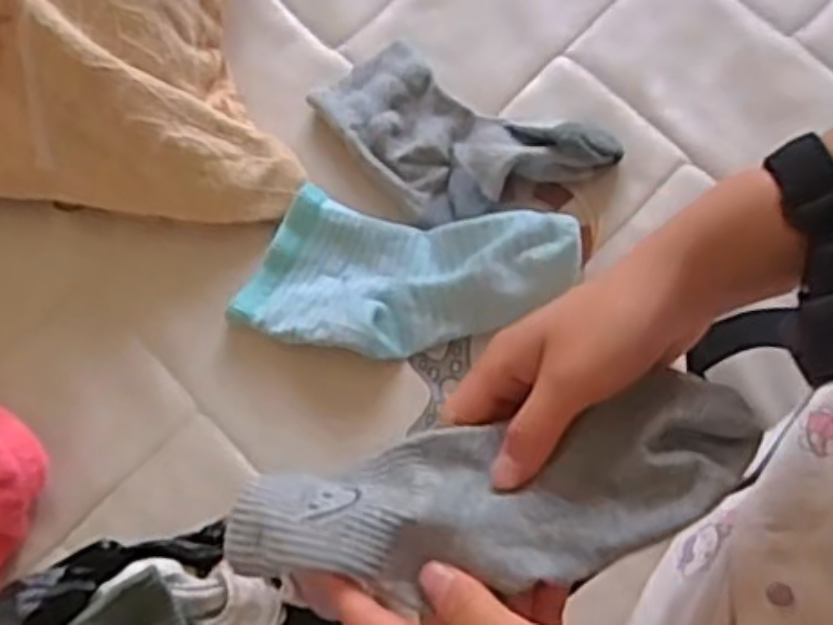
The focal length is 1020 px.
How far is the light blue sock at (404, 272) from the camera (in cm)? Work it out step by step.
Endpoints: (265, 251), (570, 287)
True span ≈ 17.4 cm
Span in the image = √((570 − 265)² + (287 − 251)²) = 307 px
Distance from the camera = focal length × true span / span in the image = 1020 × 17.4 / 307 = 57.8 cm
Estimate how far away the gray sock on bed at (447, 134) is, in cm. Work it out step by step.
Endpoints: (308, 96), (621, 156)
True span ≈ 19.0 cm
Span in the image = √((621 − 308)² + (156 − 96)²) = 319 px
Distance from the camera = focal length × true span / span in the image = 1020 × 19.0 / 319 = 60.8 cm
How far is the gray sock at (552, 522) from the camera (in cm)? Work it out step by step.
Endpoints: (230, 567), (763, 428)
True span ≈ 22.3 cm
Span in the image = √((763 − 230)² + (567 − 428)²) = 551 px
Distance from the camera = focal length × true span / span in the image = 1020 × 22.3 / 551 = 41.3 cm
